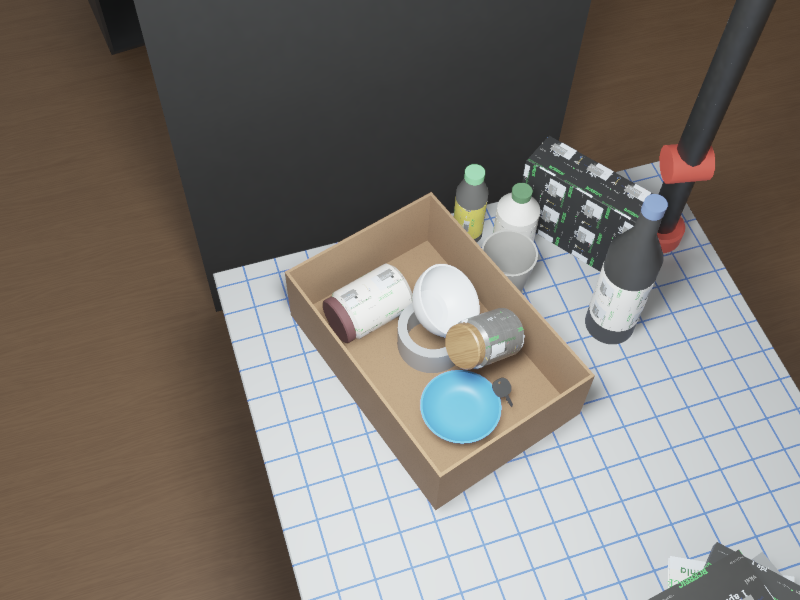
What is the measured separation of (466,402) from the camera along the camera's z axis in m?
1.445

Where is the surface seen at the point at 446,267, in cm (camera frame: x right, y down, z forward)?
(6.8, -4.7, 144.5)

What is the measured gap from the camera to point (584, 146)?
2.575 metres

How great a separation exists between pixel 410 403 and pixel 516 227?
1.021ft

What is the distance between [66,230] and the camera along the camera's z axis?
94.55 inches

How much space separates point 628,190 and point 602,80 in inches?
52.05

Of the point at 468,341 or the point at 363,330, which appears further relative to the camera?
the point at 363,330

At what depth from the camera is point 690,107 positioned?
265.5 centimetres

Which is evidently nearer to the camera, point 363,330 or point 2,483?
point 363,330

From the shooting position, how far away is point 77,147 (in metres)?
2.541

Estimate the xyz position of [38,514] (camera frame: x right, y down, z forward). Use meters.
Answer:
(-0.737, 0.437, 2.022)

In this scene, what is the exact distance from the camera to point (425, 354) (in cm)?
143.6

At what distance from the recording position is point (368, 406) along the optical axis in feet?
4.578

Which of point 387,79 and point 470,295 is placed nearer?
point 470,295

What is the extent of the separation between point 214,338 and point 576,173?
3.483 feet

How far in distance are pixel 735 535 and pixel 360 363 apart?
1.898 ft

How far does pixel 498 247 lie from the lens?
1.525 m
